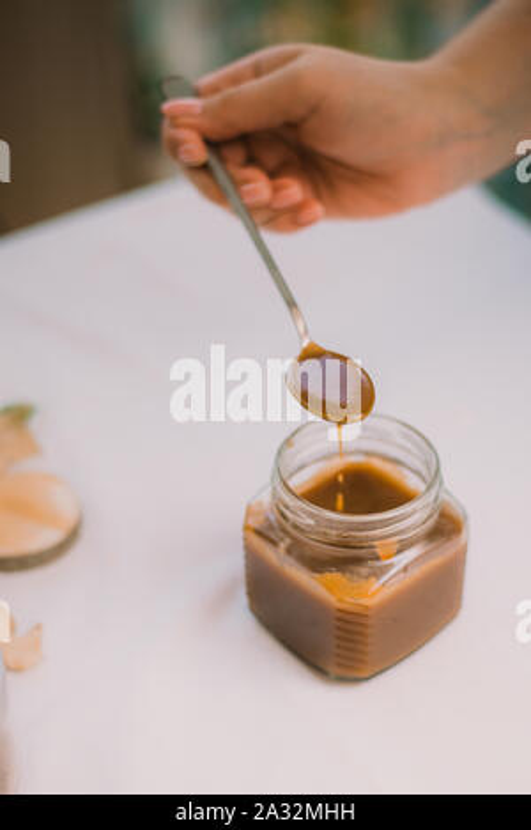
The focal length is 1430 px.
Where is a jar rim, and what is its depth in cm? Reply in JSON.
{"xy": [365, 519], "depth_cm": 44.3}
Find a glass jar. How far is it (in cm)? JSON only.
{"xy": [354, 554], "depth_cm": 44.9}
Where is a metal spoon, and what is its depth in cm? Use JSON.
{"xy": [314, 361], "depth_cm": 49.5}
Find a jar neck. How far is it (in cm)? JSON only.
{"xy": [351, 524], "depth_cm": 44.3}
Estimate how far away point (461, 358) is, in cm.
59.2
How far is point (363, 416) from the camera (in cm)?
47.9
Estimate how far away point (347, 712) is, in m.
0.454
